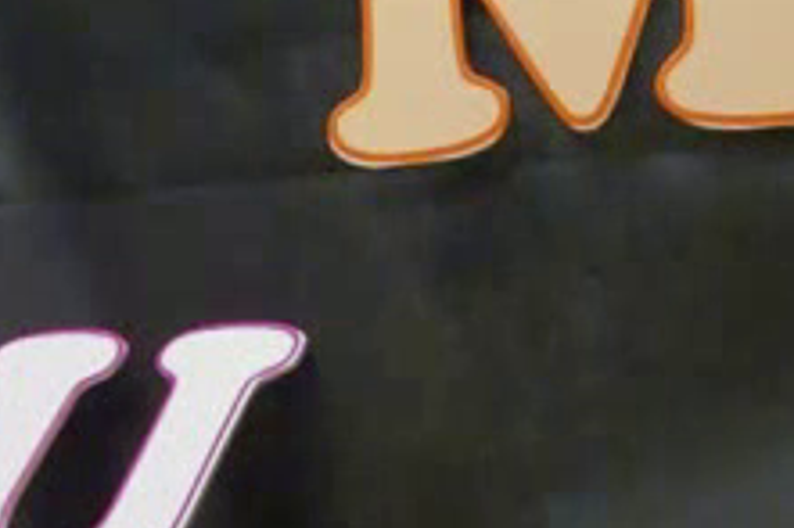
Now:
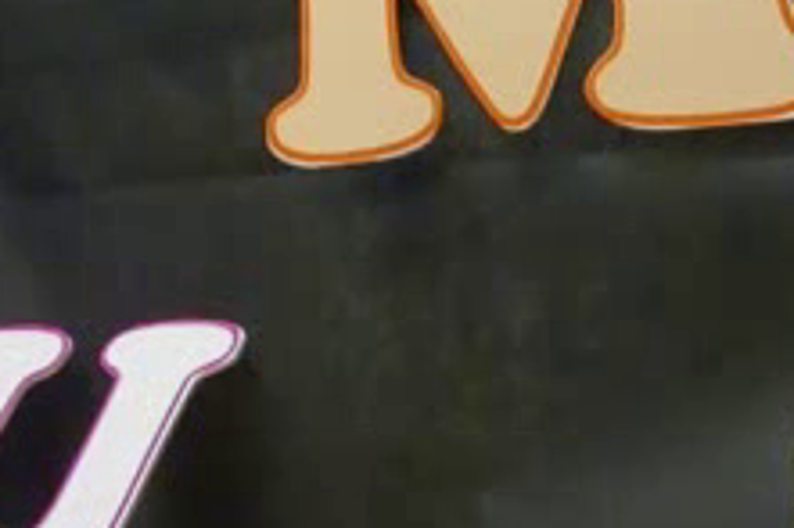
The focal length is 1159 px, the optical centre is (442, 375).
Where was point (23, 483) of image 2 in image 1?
[78, 489]
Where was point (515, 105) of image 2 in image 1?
[584, 104]
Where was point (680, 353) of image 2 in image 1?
[757, 357]
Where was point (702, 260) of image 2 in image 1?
[776, 261]
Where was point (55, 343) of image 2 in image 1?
[110, 346]
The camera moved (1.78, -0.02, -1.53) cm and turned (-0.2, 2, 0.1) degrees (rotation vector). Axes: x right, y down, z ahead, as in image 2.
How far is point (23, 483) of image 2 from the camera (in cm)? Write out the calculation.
Match in image 1: (78, 489)
Lens distortion: too large to triangulate
Estimated depth ≈ 86.4 cm
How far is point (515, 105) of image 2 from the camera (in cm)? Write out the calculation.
Match in image 1: (584, 104)
Lens distortion: too large to triangulate
Estimated depth ≈ 73.4 cm
